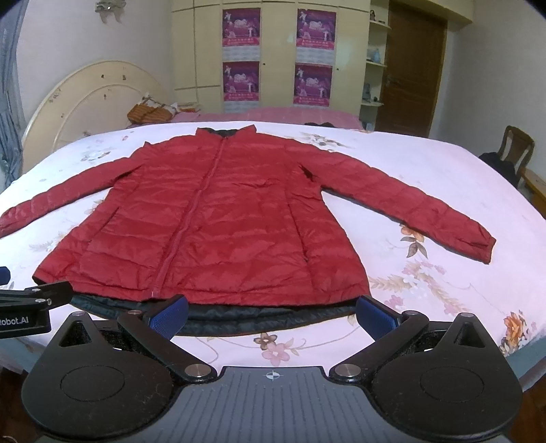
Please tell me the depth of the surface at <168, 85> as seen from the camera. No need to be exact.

2.19 metres

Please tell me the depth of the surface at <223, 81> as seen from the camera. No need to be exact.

2.30 metres

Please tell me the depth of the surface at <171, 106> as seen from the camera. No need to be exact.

2.03 metres

